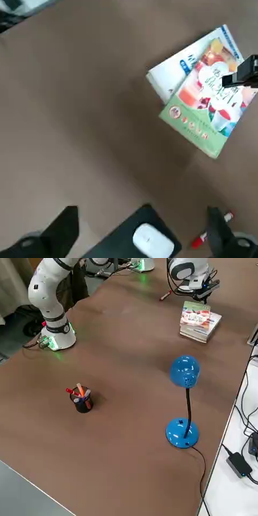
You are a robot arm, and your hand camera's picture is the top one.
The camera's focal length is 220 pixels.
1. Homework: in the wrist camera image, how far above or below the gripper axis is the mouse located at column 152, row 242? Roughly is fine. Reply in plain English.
242 mm down in the wrist view.
